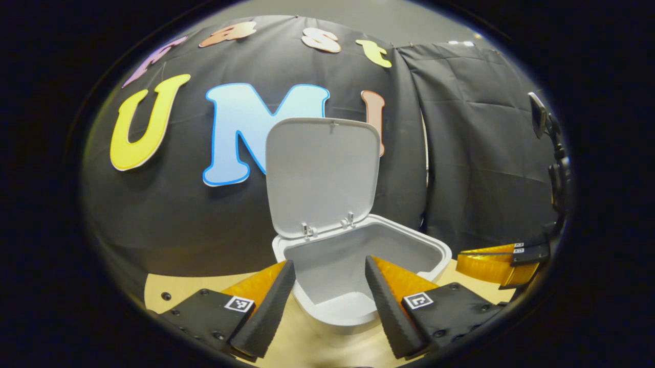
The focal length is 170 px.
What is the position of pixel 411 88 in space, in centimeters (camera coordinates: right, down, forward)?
(41.8, -54.7, 58.7)

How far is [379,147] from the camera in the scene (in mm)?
259

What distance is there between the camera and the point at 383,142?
2.010ft

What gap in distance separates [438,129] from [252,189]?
76.9 centimetres

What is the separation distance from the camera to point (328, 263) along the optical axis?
295 mm

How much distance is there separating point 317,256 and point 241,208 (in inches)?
9.96

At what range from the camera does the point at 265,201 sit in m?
0.42

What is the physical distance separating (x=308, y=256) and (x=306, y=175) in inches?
6.46

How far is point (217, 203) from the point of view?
0.35 m

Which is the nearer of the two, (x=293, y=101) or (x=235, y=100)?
(x=235, y=100)

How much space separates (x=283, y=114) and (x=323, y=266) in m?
0.44

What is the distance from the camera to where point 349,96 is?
505 millimetres

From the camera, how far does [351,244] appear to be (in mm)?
300

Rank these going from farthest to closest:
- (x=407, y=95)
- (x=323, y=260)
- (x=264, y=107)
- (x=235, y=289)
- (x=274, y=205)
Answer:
(x=407, y=95) → (x=264, y=107) → (x=323, y=260) → (x=274, y=205) → (x=235, y=289)

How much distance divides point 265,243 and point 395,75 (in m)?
1.00

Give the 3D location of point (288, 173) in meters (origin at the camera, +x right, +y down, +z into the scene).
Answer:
(-0.052, -0.019, 0.211)

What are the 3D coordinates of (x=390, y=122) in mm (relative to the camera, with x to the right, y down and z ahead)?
(271, -311, 616)

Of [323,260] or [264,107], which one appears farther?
[264,107]

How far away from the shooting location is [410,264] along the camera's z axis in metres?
0.23

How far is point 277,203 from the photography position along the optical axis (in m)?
0.22

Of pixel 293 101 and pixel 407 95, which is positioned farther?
pixel 407 95

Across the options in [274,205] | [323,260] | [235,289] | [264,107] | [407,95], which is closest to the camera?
[235,289]

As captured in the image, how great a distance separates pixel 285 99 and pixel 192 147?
0.979 ft
